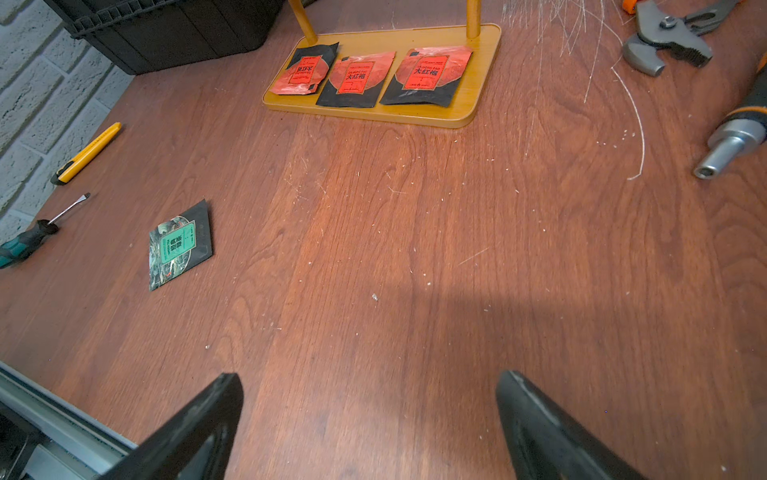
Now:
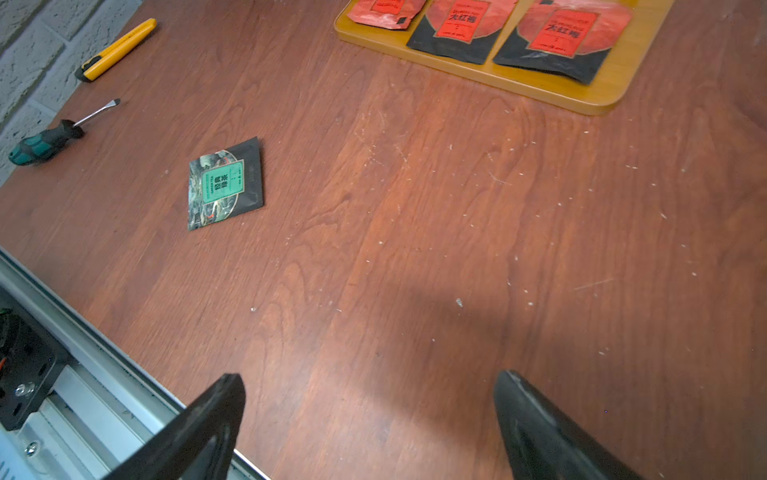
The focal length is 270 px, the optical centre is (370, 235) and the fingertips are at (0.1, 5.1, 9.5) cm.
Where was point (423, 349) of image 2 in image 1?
[349, 343]
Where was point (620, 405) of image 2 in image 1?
[505, 348]
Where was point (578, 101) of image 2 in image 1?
[444, 119]
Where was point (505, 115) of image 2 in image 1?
[396, 141]
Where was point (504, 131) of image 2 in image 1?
[397, 153]
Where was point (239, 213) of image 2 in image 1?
[193, 266]
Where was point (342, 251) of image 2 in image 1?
[279, 277]
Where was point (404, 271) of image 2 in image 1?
[330, 282]
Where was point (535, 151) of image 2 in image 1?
[421, 163]
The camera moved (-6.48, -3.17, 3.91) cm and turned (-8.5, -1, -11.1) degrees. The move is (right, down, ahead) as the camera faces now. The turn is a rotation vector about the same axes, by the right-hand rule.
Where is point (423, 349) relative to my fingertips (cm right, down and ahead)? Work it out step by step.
Match in image 1: (349, 343)
Lens distortion: small
With the camera's turn undone = (349, 343) rotated by (8.5, 1, 11.1) degrees = (339, 294)
Shift in x = 339 - 423 = -84 px
Pixels from centre = 339 - 370 = -31 px
Depth = (focal length * move right - pixels from centre * move ahead) / shift = (270 * (-6.48) - (-31) * 3.91) / (-84) = (-1749.6 - (-121.21)) / (-84) = -1628.39 / (-84) = 19.4 cm
Right of the camera ≈ 3.8 cm
Down from the camera ≈ 7.6 cm
Offset = (right, down, depth) - fingertips = (3.8, 7.6, 19.4) - (0.1, 5.1, 9.5) = (3.7, 2.5, 9.9) cm
Between the fingers? no
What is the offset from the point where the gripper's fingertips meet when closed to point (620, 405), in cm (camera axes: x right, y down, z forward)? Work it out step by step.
Match in image 1: (505, 348)
Lens distortion: small
With the camera's turn undone = (505, 348) rotated by (8.5, 1, 11.1) degrees = (484, 327)
Shift in x = 484 - 620 = -136 px
Pixels from centre = 484 - 370 = 114 px
Depth = (focal length * move right - pixels from centre * move ahead) / shift = (270 * (-6.48) - 114 * 3.91) / (-136) = (-1749.6 - 445.74) / (-136) = -2195.34 / (-136) = 16.1 cm
Right of the camera ≈ 15.0 cm
Down from the camera ≈ 9.4 cm
Offset = (right, down, depth) - fingertips = (15.0, 9.4, 16.1) - (0.1, 5.1, 9.5) = (14.9, 4.3, 6.6) cm
Between the fingers? no
